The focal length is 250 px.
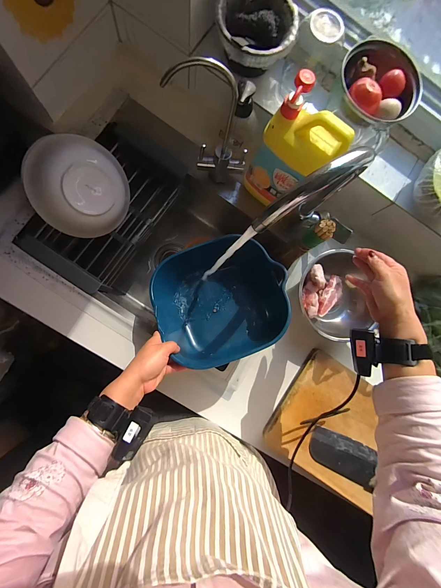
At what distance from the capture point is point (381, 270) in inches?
15.18

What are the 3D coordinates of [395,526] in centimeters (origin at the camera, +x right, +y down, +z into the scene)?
(19.5, 26.0, 28.4)

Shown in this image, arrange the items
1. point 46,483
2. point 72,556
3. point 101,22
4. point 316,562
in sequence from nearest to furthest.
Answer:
point 72,556
point 316,562
point 46,483
point 101,22

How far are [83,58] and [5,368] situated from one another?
756 millimetres

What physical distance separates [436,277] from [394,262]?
1.263 feet

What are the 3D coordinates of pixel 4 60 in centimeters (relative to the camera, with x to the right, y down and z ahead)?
(-34.7, -37.6, 40.8)

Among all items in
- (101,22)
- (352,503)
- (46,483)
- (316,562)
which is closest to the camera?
(316,562)

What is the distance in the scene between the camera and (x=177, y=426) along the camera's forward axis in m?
0.506

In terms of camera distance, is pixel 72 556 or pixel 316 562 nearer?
pixel 72 556

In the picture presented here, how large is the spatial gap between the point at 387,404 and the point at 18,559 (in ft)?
1.500

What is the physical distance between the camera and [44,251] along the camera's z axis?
567mm

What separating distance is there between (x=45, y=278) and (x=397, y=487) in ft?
2.301

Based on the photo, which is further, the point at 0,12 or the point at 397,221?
the point at 397,221

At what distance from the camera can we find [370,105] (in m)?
0.437

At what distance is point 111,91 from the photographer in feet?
1.956

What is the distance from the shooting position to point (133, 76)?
621 mm

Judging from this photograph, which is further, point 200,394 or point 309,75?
point 200,394

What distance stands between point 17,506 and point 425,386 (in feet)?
1.661

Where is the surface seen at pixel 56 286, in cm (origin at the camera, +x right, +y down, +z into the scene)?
(-35.9, -1.6, 55.7)

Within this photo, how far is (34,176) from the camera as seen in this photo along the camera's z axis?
51.8cm

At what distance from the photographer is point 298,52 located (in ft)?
1.557

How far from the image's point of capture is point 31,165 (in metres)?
0.512

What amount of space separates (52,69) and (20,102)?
3.29 inches
